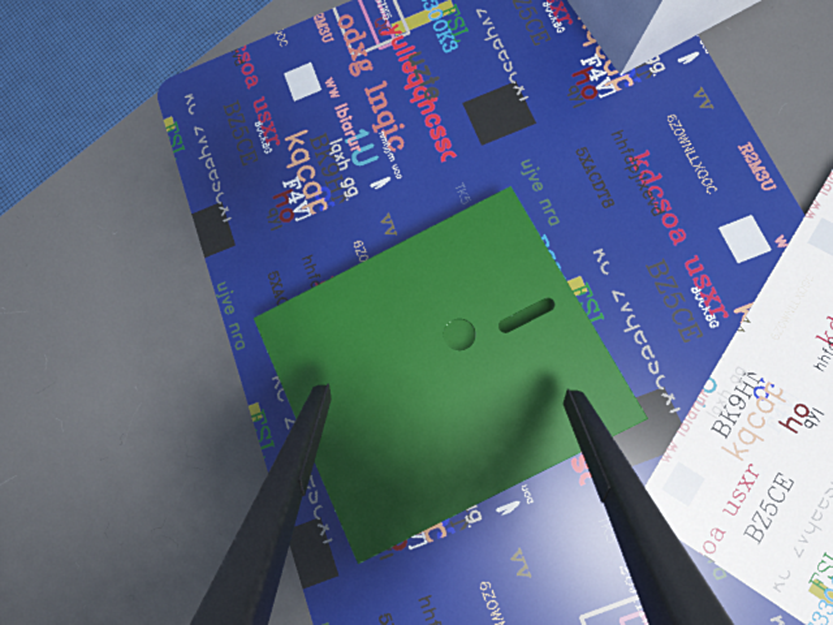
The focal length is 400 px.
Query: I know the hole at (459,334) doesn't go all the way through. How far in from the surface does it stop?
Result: Approximately 0.003 metres
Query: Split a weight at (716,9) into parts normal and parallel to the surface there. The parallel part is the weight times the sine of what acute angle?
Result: Approximately 90°
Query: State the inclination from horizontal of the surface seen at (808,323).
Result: Approximately 0°
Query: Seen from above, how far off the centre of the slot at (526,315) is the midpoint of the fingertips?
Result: Approximately 0.045 metres
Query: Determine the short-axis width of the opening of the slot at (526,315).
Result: Approximately 0.006 metres
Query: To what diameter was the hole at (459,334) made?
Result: Approximately 0.014 metres
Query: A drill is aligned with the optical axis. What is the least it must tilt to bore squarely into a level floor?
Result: Approximately 10°
